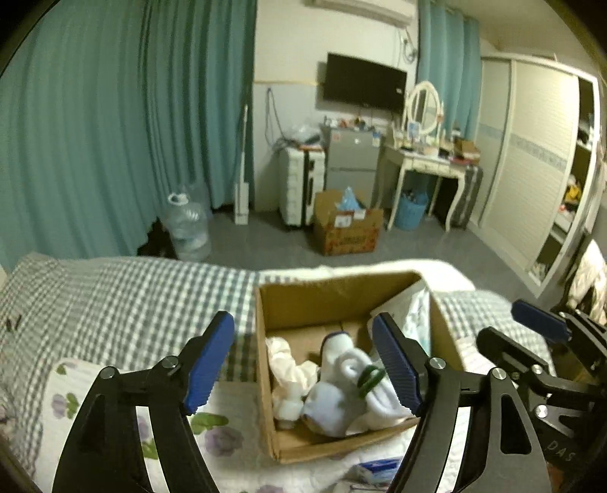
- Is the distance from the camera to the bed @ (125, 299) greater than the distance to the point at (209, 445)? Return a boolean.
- true
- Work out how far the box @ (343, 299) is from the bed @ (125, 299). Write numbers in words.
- fourteen inches
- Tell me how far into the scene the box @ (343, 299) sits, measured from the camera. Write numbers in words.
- twelve inches
